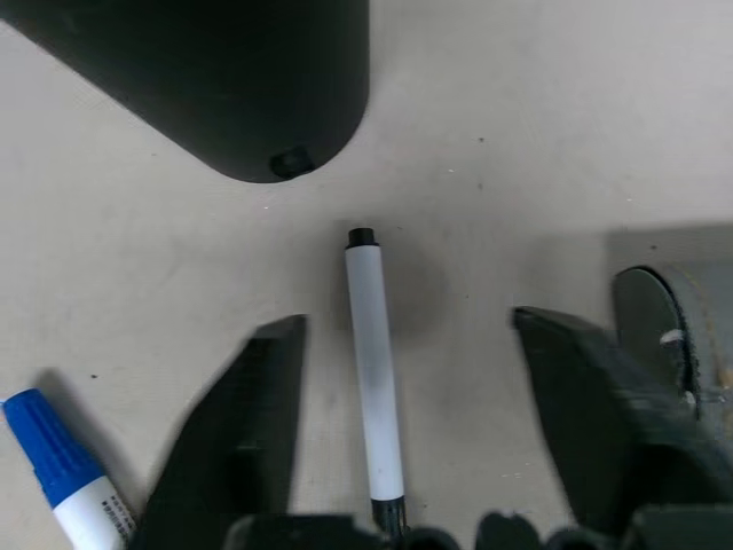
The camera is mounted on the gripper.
1. Distance of the blue-capped marker at (x=62, y=470) from the lens?
12.1 centimeters.
2. From the camera, how far is the black cup at (x=217, y=79)?
8.0 centimeters.
3. Guess how far the slim black-capped marker at (x=376, y=406) is from the lens.
12.1 centimeters.
4. Distance of the point at (x=272, y=229) from the lens?
13.7 centimeters.
5. How far off is the point at (x=438, y=79) from whoever took this picture?
14.0 centimeters.
